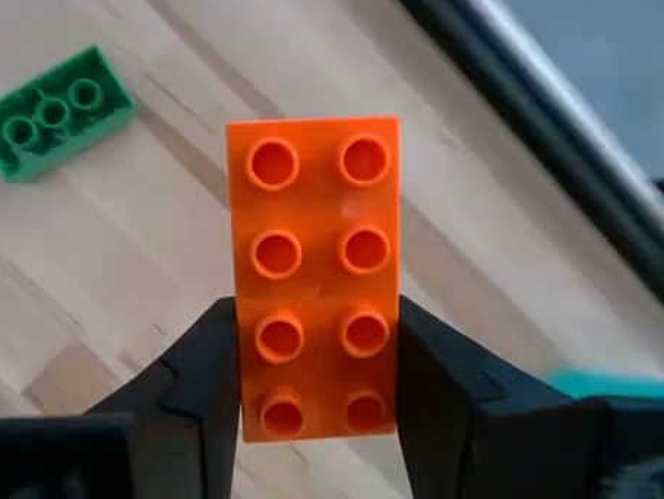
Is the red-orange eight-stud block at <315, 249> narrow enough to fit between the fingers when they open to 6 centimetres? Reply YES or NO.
YES
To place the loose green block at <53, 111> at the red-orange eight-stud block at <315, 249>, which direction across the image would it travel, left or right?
right
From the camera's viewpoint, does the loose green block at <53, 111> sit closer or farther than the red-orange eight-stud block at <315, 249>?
farther
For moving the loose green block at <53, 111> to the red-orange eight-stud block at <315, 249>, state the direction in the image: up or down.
down
